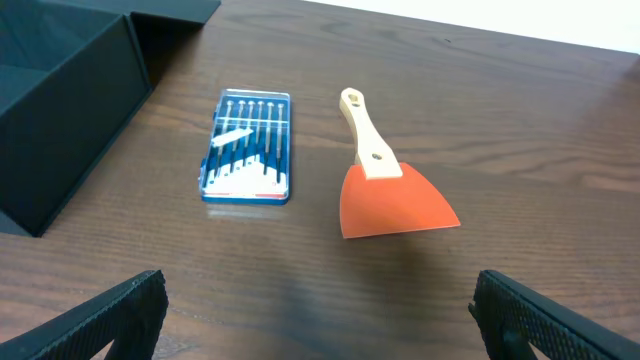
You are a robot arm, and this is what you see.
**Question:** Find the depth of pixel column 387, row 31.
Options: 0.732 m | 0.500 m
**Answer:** 0.500 m

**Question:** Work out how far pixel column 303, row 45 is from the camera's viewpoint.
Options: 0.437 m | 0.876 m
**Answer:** 0.437 m

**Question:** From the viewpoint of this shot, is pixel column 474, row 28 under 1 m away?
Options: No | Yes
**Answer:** Yes

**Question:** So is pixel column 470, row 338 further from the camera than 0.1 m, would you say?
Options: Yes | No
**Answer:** Yes

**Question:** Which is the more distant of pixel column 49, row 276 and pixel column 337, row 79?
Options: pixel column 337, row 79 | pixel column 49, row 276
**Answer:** pixel column 337, row 79

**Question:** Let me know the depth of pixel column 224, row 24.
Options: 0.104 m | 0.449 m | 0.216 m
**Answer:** 0.449 m

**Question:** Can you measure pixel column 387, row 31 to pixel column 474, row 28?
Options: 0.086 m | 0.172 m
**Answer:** 0.172 m

